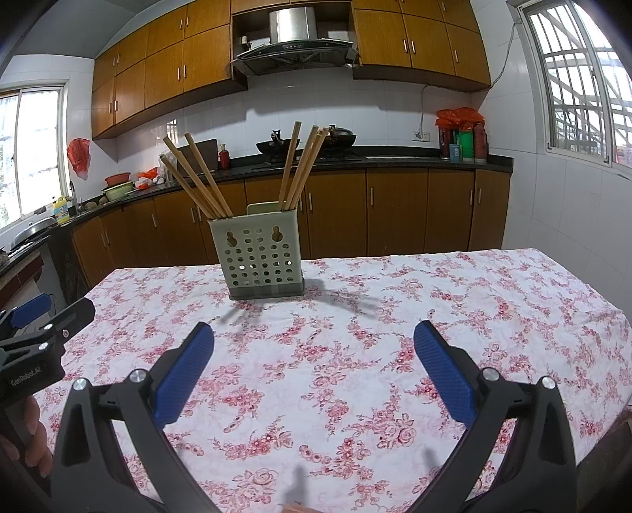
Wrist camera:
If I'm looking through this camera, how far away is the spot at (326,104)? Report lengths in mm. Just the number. 1676
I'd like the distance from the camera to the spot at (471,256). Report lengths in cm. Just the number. 46.5
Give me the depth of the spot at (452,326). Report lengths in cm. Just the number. 28.2
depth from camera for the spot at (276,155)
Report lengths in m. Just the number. 1.535
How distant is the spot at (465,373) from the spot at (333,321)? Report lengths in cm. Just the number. 26.4
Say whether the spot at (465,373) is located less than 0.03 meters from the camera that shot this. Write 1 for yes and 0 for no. 0
